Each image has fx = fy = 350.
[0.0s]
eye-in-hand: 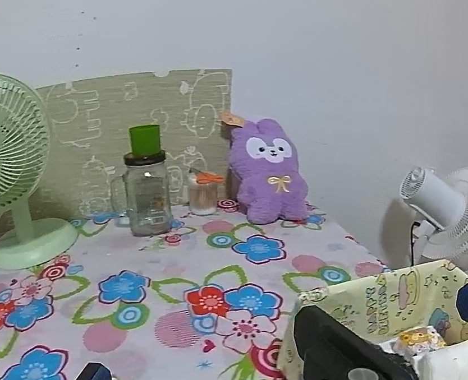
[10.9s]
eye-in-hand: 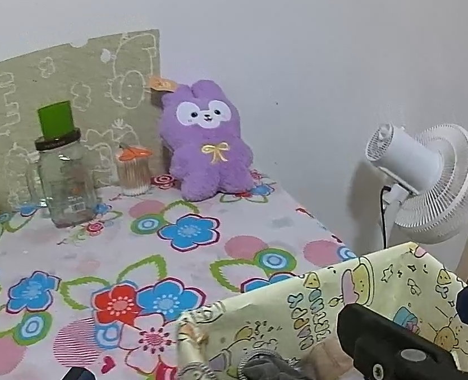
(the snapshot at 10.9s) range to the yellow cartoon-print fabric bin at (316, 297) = 21 cm.
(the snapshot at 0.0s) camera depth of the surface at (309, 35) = 70 cm.
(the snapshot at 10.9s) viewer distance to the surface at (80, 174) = 48 cm.
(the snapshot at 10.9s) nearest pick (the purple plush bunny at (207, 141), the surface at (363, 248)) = The purple plush bunny at (207, 141).
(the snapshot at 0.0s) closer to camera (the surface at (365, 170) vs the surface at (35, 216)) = The surface at (35, 216).
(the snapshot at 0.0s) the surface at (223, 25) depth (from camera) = 65 cm.
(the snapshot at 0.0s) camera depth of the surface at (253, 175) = 64 cm.
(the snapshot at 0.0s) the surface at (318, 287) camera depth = 44 cm.
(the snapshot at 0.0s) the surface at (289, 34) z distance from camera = 69 cm.
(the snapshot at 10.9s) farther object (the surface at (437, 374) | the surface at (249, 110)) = The surface at (249, 110).
